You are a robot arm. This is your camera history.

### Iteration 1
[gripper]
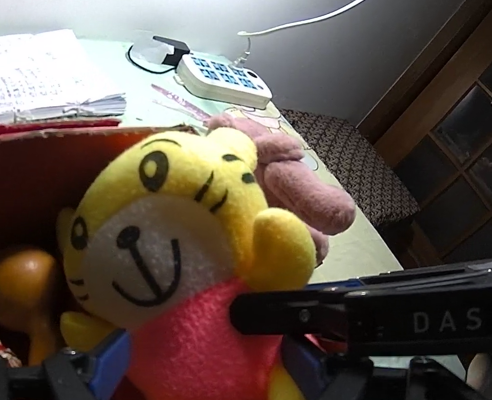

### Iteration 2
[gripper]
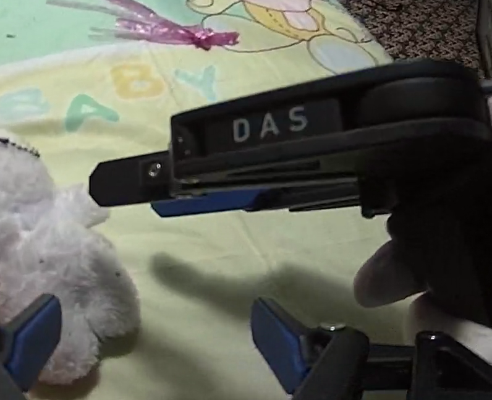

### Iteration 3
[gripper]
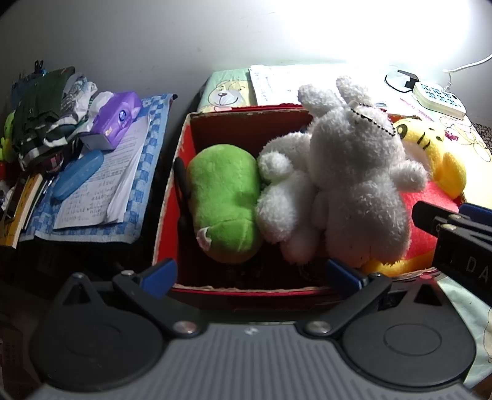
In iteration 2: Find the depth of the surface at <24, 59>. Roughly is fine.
approx. 31 centimetres

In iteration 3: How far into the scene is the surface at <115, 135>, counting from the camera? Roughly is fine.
approx. 42 centimetres

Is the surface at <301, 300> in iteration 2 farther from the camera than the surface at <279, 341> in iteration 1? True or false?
true

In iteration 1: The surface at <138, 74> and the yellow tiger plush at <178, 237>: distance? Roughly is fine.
approx. 44 centimetres

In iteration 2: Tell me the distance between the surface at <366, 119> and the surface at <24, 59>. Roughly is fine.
approx. 31 centimetres

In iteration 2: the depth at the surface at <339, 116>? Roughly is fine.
approx. 8 centimetres

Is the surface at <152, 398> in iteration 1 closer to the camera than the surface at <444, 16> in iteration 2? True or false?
true

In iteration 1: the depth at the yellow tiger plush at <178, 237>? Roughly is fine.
approx. 15 centimetres

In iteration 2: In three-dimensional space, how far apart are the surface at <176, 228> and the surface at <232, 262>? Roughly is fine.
approx. 4 centimetres

